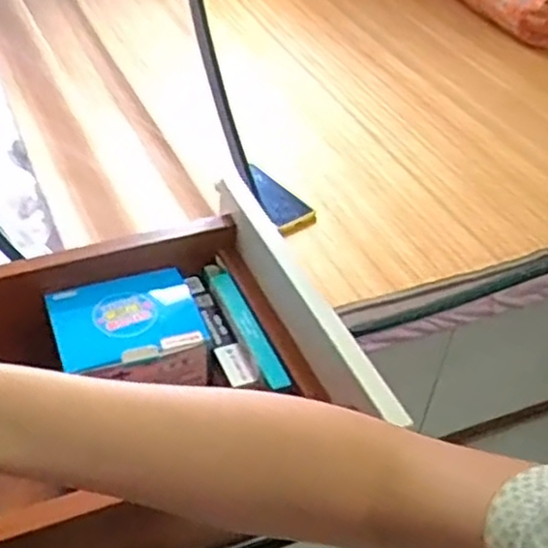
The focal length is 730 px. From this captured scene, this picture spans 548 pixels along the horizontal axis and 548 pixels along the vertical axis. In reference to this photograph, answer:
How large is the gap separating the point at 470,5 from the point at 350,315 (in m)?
1.03

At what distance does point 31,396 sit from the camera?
336 mm

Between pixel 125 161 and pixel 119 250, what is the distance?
0.64 m

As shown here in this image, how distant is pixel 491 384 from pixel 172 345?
2.690ft

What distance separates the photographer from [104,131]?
4.355ft

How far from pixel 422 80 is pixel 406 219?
0.44 metres

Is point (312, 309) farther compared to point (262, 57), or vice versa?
point (262, 57)

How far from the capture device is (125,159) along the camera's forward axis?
1.30m

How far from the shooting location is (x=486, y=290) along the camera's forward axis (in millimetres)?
1048

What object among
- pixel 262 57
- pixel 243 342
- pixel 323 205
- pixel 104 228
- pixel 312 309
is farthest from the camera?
pixel 262 57

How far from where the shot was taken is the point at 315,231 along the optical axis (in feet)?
3.61

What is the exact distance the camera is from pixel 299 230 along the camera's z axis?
1.08 metres

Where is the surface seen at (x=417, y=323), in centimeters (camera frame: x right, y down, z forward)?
(19.8, 7.0, 102.3)

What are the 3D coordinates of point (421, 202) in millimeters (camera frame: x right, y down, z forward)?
(234, -112, 1193)

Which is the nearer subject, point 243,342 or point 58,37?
point 243,342

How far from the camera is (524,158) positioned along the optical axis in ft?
4.25

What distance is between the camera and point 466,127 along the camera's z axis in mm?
1366

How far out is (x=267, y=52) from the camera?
153.0 centimetres

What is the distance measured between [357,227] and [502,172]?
0.30m

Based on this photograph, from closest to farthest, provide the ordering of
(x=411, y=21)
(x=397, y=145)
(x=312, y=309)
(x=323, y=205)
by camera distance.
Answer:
(x=312, y=309), (x=323, y=205), (x=397, y=145), (x=411, y=21)

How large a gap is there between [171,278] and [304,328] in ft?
0.53

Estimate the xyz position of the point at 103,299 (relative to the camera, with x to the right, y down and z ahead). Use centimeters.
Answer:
(-15.9, 2.4, 66.9)

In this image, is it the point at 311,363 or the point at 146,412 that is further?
the point at 311,363
